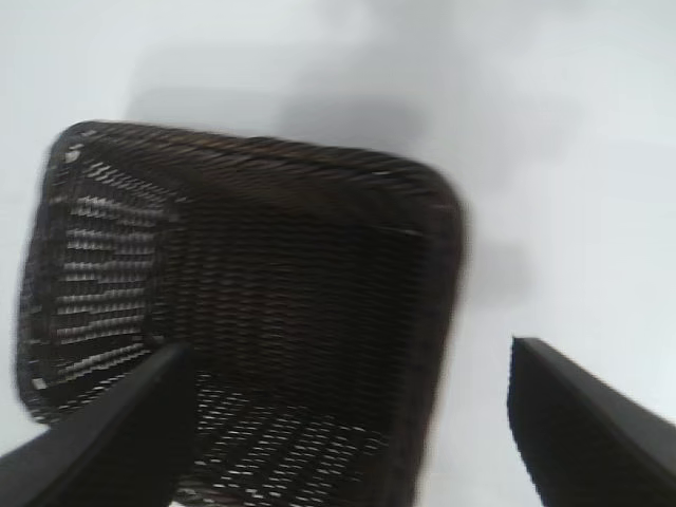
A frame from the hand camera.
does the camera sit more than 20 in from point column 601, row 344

No

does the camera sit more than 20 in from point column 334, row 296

No

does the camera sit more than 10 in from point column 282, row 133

Yes

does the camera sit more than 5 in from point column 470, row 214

Yes

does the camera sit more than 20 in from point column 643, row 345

No

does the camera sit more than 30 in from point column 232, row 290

No

